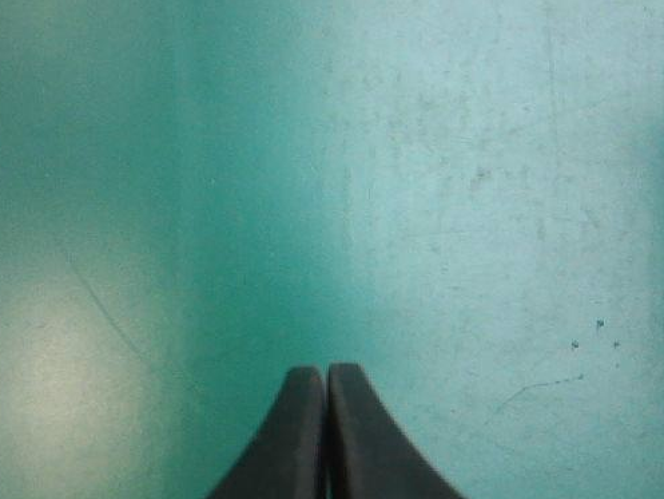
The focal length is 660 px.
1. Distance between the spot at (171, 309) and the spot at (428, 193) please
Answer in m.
roughly 0.120 metres
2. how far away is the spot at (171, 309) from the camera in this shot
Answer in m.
roughly 0.277 metres
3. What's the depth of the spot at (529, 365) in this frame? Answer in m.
roughly 0.283 metres
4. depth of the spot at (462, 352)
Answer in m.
roughly 0.282 metres
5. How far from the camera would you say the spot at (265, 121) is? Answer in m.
roughly 0.282 metres
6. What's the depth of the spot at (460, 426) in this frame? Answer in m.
roughly 0.282 metres
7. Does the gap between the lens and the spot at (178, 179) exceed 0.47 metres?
no
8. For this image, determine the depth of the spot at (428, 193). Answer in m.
roughly 0.284 metres
